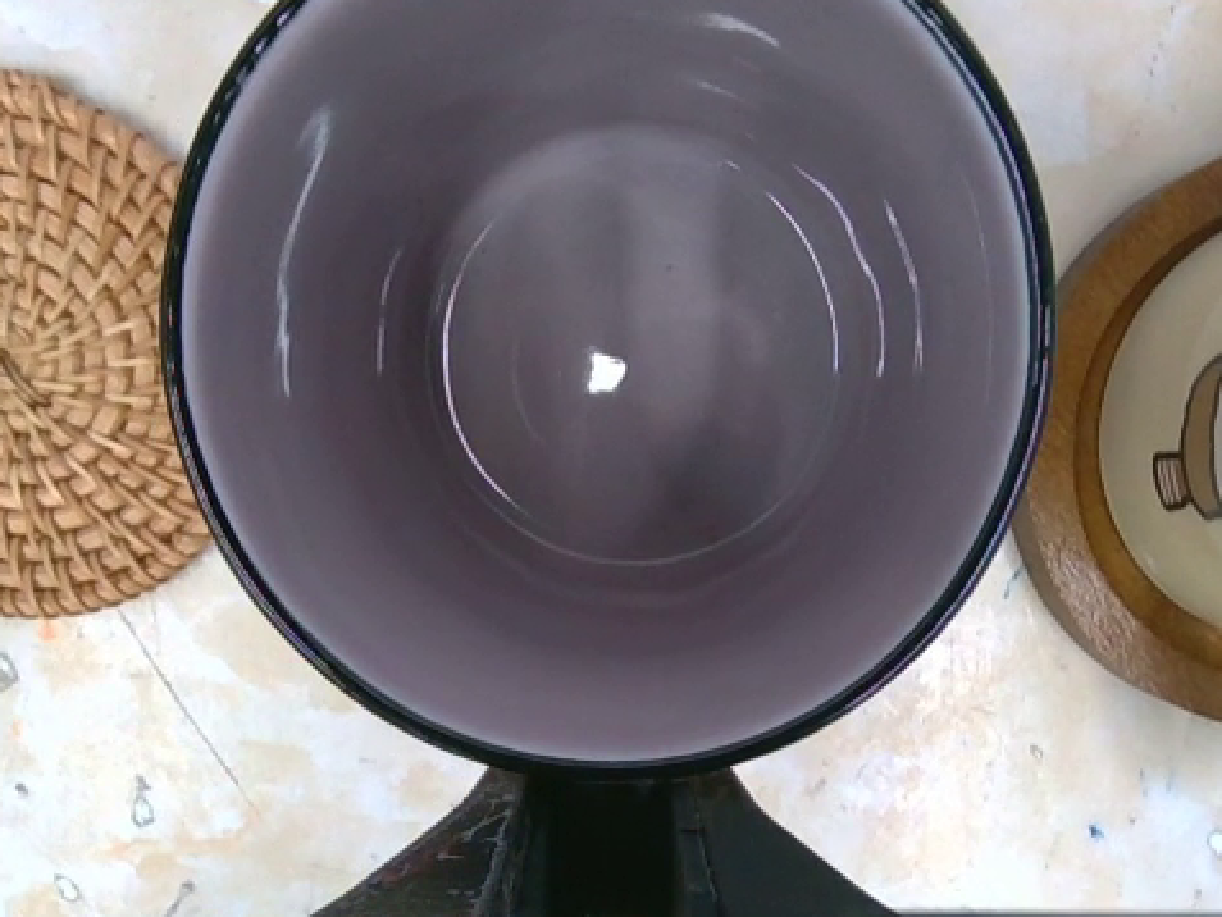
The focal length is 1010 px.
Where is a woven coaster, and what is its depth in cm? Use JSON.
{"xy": [8, 475], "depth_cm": 18.8}
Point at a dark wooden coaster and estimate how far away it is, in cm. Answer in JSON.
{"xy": [1192, 664], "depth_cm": 19.0}
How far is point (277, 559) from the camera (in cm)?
10.2
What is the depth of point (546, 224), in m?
0.128
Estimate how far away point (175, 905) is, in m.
0.208
